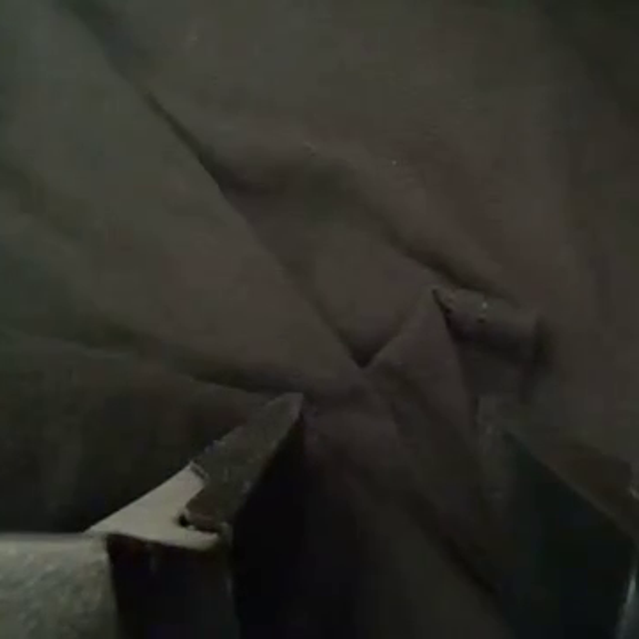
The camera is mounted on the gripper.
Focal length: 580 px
Starting from the current fingertip position, how should the arm move in the gripper frame to reach the black cloth at pixel (144, 213)?
(a) right: 5.9cm, then up: 3.1cm, then forward: 5.1cm (b) left: 5.9cm, then down: 3.1cm, then forward: 5.1cm (c) right: 5.9cm, then down: 3.1cm, then forward: 5.1cm (d) left: 5.9cm, then up: 3.1cm, then forward: 5.1cm
(d) left: 5.9cm, then up: 3.1cm, then forward: 5.1cm
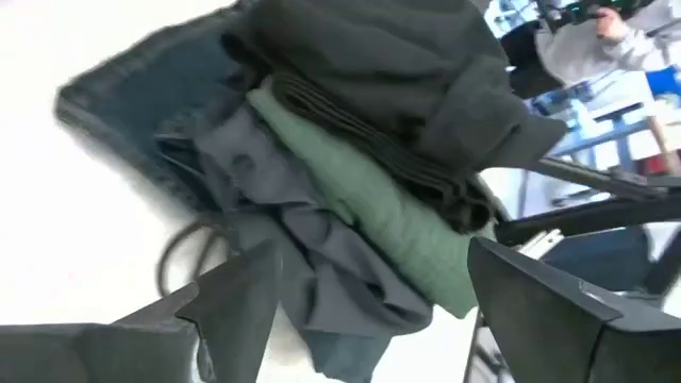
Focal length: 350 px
Starting from the current fingertip position, how should the arm move in the gripper frame to reach the garment at pixel (402, 56)?
(a) right: 2.2cm, then up: 6.2cm, then forward: 10.5cm (b) left: 2.2cm, then up: 6.2cm, then forward: 10.5cm (c) left: 2.2cm, then down: 6.2cm, then forward: 10.5cm (d) right: 2.2cm, then down: 6.2cm, then forward: 10.5cm
(a) right: 2.2cm, then up: 6.2cm, then forward: 10.5cm
